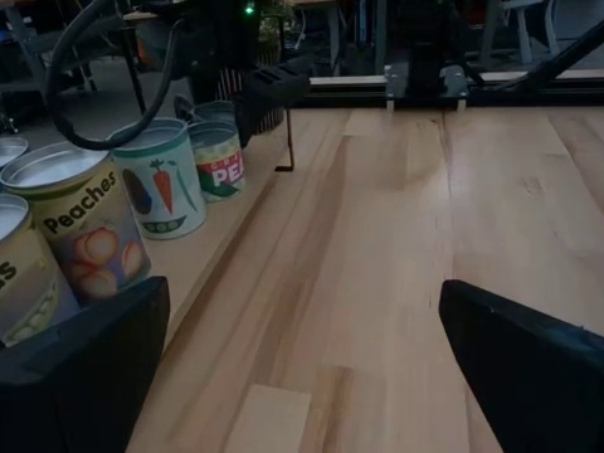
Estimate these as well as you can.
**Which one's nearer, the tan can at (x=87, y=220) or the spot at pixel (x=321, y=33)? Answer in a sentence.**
Comparing how far the tan can at (x=87, y=220) and the spot at pixel (x=321, y=33) are from the camera, the nearer is the tan can at (x=87, y=220).

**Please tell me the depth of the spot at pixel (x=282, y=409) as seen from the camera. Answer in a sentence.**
The spot at pixel (x=282, y=409) lies at roughly 26cm from the camera.

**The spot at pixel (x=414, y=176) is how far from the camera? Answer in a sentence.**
The range from the camera to the spot at pixel (x=414, y=176) is 49cm.

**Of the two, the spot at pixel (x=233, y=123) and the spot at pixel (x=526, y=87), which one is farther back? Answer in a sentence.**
Comparing the spot at pixel (x=526, y=87) and the spot at pixel (x=233, y=123), the more distant object is the spot at pixel (x=526, y=87).

